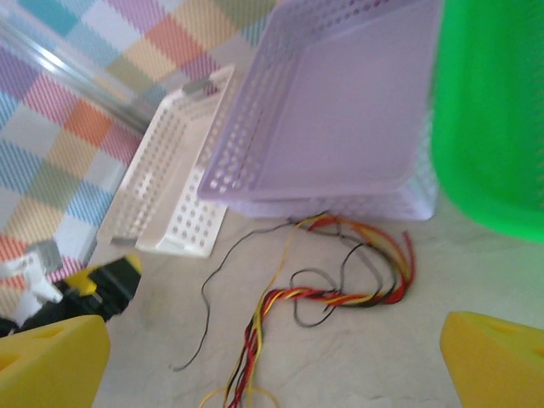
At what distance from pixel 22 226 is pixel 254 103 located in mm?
561

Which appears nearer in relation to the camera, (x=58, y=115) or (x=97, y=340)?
(x=97, y=340)

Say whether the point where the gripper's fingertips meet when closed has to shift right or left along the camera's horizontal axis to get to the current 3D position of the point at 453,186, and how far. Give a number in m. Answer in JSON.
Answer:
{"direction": "right", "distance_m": 0.107}

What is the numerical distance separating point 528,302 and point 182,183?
1.689 ft

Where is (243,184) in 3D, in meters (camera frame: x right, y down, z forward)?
(-0.032, -0.028, 0.444)

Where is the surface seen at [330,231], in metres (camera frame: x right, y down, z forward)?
(0.066, 0.028, 0.354)

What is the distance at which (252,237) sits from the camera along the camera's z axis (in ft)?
1.40

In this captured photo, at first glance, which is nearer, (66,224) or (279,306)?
(279,306)

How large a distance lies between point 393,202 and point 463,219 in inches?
2.38

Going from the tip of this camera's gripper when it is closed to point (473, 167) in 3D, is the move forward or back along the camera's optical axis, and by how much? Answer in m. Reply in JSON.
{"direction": "forward", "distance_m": 0.120}

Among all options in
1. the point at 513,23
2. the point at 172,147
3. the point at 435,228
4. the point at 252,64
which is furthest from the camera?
the point at 172,147

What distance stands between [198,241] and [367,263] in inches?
9.10

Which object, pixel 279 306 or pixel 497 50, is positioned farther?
pixel 279 306

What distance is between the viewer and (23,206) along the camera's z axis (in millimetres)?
682

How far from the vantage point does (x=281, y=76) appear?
503 mm

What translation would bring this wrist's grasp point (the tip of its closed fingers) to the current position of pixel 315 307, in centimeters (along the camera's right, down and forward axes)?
(4.5, 6.4, 23.2)

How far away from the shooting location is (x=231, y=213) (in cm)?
47.5

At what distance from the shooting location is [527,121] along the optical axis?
0.27 m

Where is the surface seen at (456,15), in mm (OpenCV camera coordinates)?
(143, -144, 251)

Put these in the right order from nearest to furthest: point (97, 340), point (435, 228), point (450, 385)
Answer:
point (97, 340)
point (450, 385)
point (435, 228)

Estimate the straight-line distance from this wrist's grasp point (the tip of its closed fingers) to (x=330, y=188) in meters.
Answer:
0.19

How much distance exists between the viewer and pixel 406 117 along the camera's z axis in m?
0.35

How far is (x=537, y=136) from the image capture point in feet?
0.86

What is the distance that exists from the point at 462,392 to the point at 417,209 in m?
0.21

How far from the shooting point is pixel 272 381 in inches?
12.51

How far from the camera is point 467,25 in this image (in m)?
0.25

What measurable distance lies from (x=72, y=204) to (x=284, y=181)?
56.6cm
